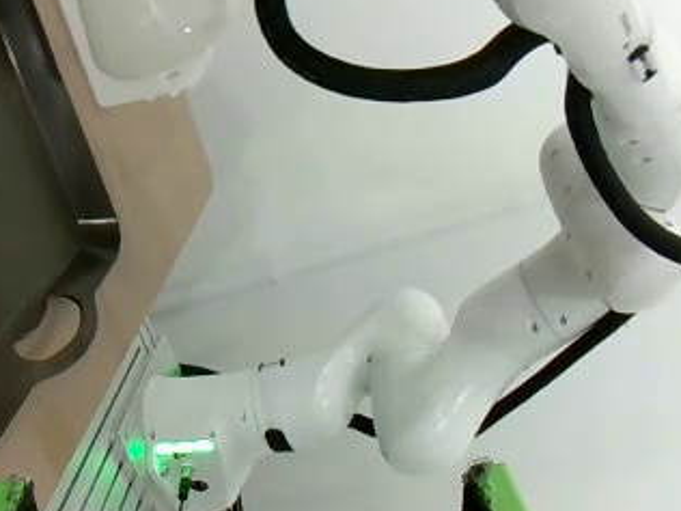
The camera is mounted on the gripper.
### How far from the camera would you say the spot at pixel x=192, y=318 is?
1.918 meters

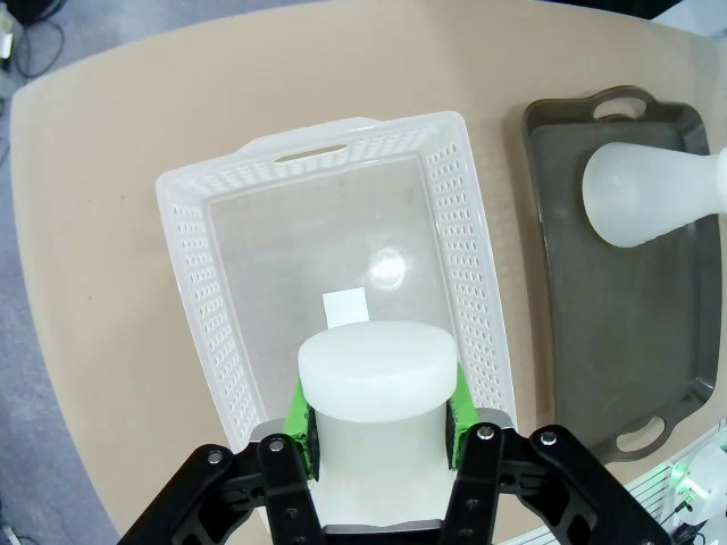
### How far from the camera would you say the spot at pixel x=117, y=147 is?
0.301 meters

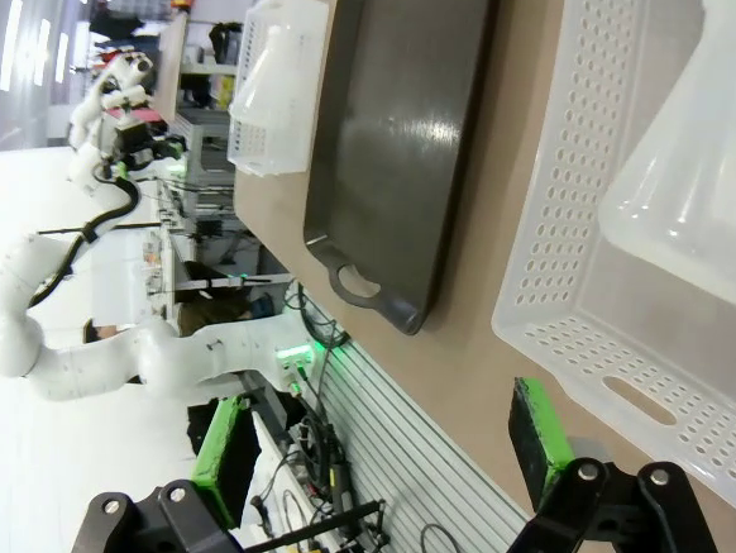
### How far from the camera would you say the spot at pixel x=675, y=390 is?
0.234 meters

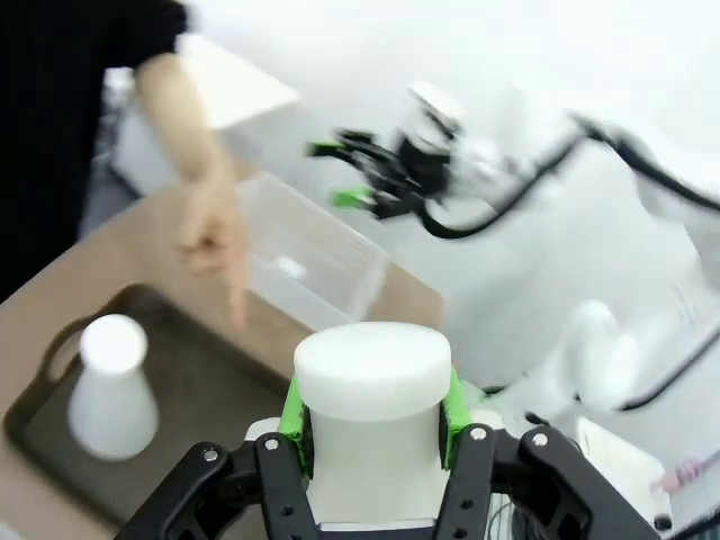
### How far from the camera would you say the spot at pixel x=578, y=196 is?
1.369 meters

